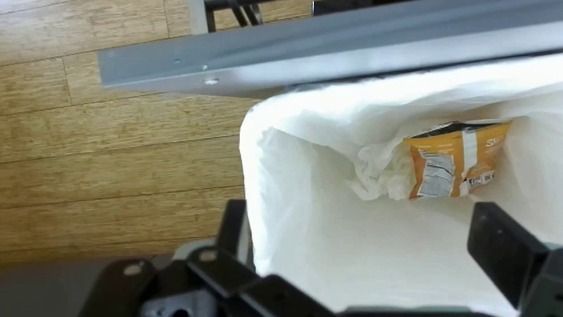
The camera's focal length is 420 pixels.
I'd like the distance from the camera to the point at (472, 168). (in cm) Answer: About 63.5 cm from the camera.
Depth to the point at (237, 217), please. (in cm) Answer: The point at (237, 217) sits about 13.9 cm away.
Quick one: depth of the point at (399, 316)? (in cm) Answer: About 9.3 cm.
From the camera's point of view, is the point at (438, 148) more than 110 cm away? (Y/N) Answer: N
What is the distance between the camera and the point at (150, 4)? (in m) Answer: Close to 1.061 m.
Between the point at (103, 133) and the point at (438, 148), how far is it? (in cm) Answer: approx 88.2 cm
